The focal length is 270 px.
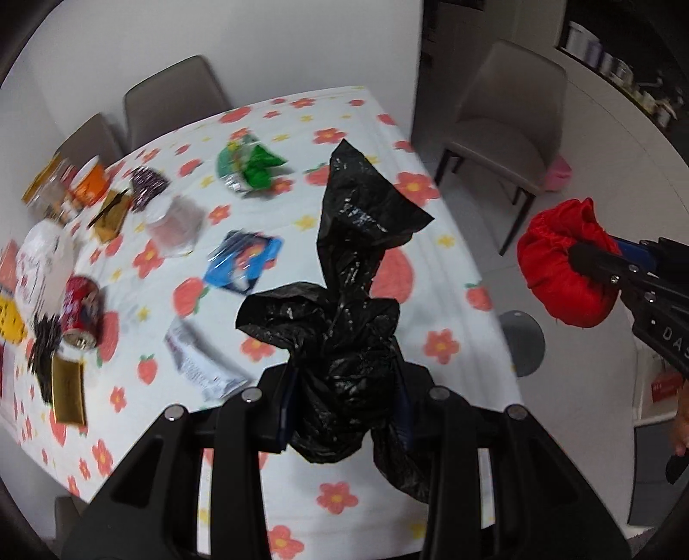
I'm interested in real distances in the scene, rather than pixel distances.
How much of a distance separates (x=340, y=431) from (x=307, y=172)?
341 millimetres

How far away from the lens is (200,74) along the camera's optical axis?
667 millimetres

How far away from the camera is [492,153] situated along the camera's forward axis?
81.8 cm

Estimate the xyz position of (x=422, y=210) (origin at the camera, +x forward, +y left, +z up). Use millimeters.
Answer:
(93, -28, 25)

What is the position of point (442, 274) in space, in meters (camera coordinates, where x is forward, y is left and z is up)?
(0.266, -0.102, 0.005)

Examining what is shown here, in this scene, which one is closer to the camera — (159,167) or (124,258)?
(124,258)

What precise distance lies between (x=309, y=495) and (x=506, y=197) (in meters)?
1.620

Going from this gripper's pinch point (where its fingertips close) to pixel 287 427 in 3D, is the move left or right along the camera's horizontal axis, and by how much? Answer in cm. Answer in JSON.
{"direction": "left", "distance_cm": 1.8}

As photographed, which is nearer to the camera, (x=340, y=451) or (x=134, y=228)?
(x=340, y=451)

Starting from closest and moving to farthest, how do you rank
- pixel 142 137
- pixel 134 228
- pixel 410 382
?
pixel 410 382
pixel 134 228
pixel 142 137

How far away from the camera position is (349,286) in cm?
10.4

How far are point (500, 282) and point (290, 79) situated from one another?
1264 mm

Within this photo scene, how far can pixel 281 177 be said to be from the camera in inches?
13.77

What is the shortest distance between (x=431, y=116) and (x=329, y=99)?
1.703 metres

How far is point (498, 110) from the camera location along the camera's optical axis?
2.884 ft

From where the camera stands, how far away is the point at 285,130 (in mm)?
415

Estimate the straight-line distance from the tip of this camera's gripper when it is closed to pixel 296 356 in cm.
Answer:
4.2

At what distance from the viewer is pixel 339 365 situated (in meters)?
0.087

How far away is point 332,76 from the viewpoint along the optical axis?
87.2 centimetres

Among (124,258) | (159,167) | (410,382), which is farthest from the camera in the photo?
(159,167)

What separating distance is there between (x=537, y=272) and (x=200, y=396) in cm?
31.0

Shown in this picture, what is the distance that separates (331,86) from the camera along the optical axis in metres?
0.918

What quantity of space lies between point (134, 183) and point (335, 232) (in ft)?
1.509

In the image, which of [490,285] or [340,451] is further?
[490,285]

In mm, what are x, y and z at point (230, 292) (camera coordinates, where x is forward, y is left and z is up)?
(268, 126, -15)

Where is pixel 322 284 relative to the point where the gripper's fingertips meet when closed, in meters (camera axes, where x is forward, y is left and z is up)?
(0.136, 0.024, 0.029)

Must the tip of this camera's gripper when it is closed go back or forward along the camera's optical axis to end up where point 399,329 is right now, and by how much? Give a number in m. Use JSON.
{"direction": "forward", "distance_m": 0.111}
